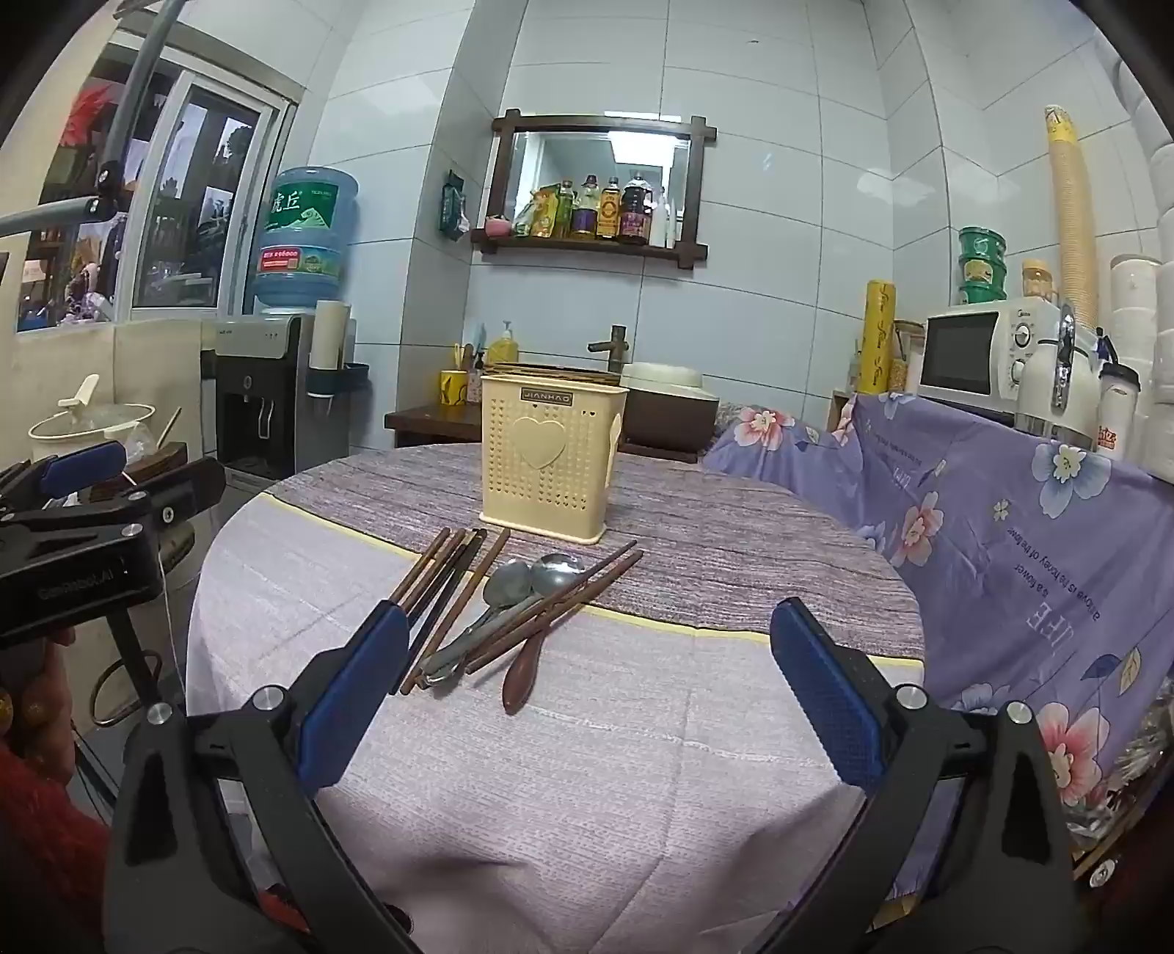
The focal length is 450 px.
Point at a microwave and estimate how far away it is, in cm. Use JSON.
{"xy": [955, 372], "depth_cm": 78.9}
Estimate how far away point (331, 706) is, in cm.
6.5
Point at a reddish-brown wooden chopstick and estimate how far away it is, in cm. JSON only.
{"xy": [585, 594], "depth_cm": 34.0}
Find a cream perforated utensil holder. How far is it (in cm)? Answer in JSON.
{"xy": [548, 432], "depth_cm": 43.4}
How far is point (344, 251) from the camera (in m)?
1.017
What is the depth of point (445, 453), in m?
0.747
